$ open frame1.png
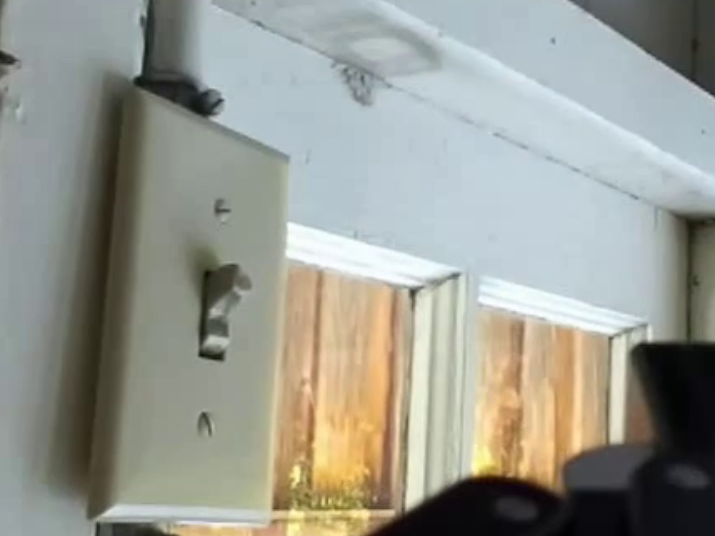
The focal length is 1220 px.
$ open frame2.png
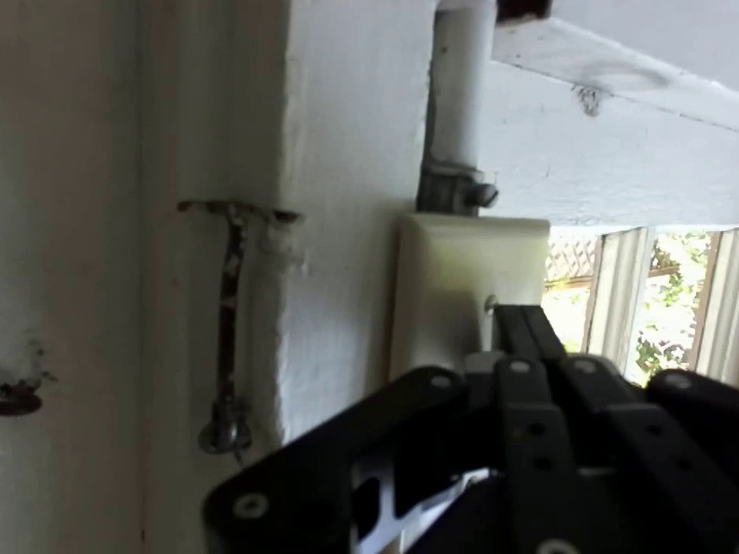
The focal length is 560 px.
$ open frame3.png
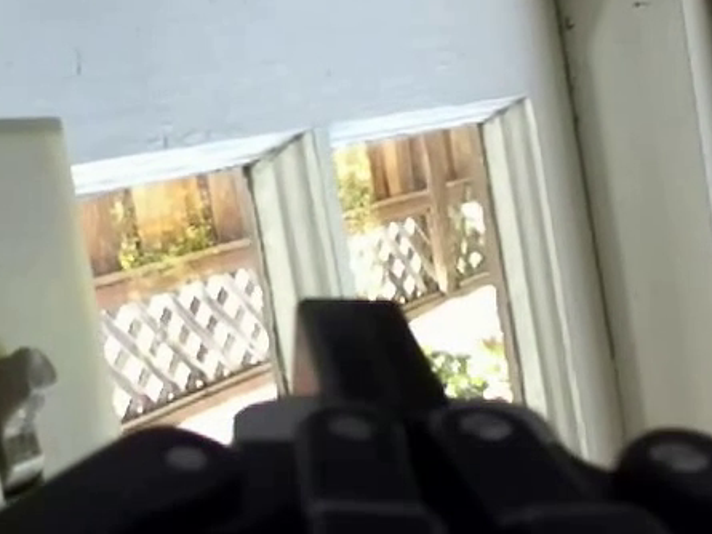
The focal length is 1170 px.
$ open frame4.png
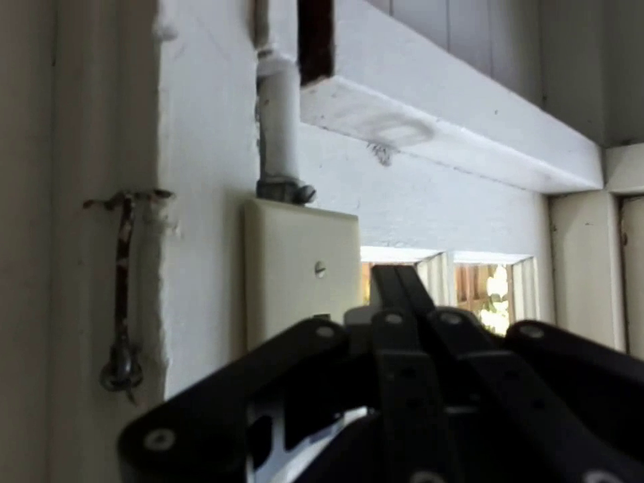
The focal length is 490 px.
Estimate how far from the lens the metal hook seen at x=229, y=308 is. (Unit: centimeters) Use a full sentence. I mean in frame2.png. Measured from the camera, the metal hook seen at x=229, y=308 is 14.1 cm away.
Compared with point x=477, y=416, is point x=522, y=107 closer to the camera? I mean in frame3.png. no
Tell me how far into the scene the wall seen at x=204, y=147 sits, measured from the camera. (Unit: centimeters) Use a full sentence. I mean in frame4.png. The camera sees the wall seen at x=204, y=147 at a depth of 17.2 cm.
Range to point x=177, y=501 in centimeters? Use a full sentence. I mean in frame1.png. Relative to the camera, point x=177, y=501 sits at a depth of 32.8 cm.
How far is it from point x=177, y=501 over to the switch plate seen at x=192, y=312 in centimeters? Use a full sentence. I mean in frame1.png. A string stretched from point x=177, y=501 to the switch plate seen at x=192, y=312 would measure 5.1 cm.
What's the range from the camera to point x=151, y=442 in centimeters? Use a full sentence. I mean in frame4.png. The camera sees point x=151, y=442 at a depth of 8.3 cm.
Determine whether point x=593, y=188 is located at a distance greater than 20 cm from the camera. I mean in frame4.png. yes
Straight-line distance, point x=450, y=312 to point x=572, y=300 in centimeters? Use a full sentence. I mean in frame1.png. The segment joining point x=450, y=312 and point x=572, y=300 has a length of 9.9 cm.
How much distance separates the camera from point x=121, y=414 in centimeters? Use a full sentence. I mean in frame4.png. The z-distance from the camera to point x=121, y=414 is 16.2 cm.
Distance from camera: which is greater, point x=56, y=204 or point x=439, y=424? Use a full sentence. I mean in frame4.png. When point x=56, y=204 and point x=439, y=424 are compared by camera distance, the farther is point x=56, y=204.
